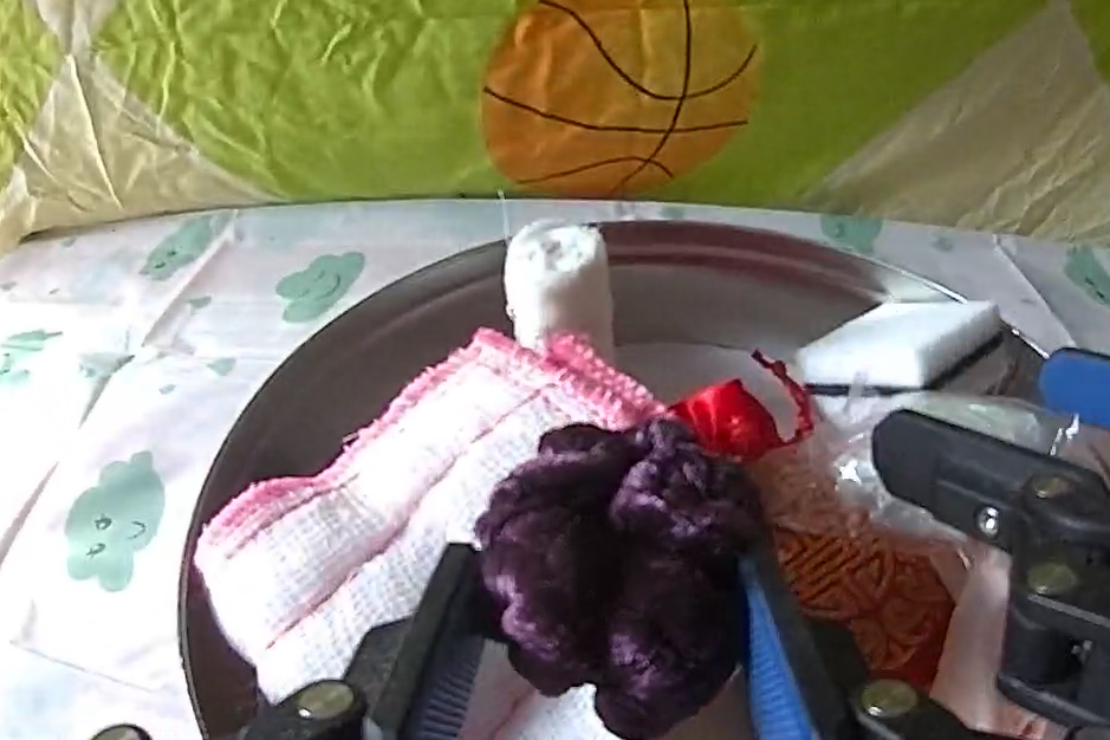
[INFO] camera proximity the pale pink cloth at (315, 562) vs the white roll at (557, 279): The pale pink cloth.
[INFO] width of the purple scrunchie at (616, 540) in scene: 49 mm.
